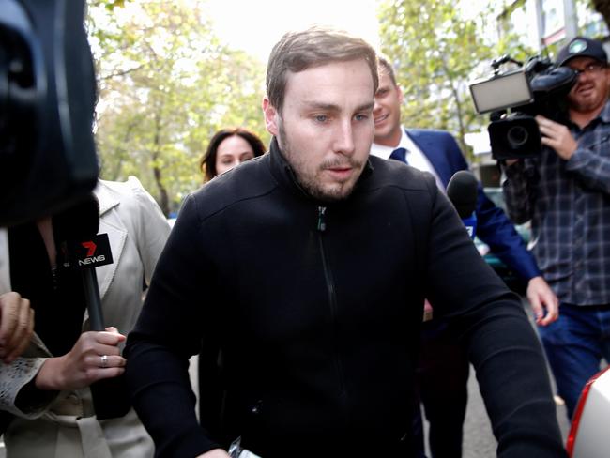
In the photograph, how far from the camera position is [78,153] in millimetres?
655

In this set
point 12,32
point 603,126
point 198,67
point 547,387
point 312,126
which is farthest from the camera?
point 198,67

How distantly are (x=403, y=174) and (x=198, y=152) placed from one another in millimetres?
23231

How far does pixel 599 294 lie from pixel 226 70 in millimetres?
16713

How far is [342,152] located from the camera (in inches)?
69.0

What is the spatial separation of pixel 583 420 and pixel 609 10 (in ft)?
11.8

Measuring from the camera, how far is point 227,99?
19344mm

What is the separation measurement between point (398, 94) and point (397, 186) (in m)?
1.45

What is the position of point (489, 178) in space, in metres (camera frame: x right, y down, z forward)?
(6.31, -1.72, 22.39)

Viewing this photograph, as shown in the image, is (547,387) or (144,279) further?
(144,279)

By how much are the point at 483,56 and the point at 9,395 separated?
11.1 m

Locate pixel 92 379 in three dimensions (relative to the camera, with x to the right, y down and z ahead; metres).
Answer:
(-0.61, 0.43, 1.87)

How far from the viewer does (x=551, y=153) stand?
11.2 feet

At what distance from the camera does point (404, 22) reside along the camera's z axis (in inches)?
440

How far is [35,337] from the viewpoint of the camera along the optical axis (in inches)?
81.5

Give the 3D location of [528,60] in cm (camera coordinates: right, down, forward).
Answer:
(118, -89, 345)

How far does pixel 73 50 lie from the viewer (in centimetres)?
68

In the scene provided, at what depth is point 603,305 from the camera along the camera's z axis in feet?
10.5

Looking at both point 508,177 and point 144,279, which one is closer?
point 144,279

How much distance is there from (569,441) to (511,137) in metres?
1.76

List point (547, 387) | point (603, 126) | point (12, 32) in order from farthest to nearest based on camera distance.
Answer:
point (603, 126)
point (547, 387)
point (12, 32)

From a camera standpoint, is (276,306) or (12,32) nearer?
(12,32)

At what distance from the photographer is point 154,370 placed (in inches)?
66.4
